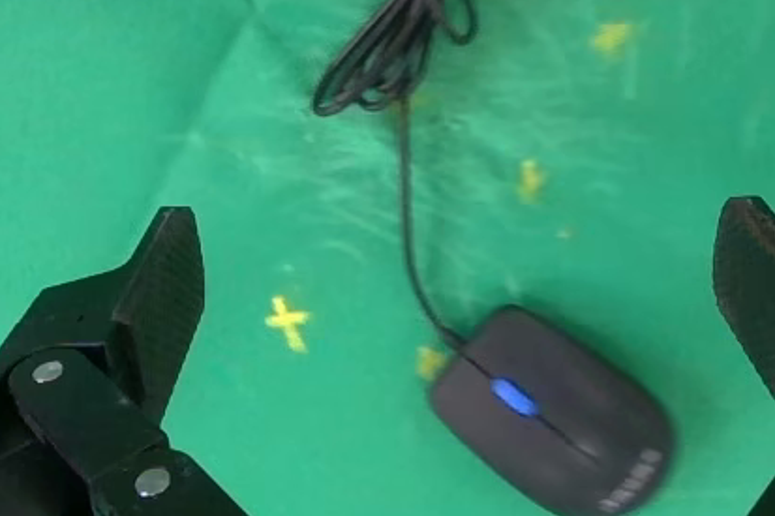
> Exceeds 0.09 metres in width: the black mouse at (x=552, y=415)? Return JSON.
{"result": false}
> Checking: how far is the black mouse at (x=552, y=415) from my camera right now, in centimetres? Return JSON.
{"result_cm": 31.4}
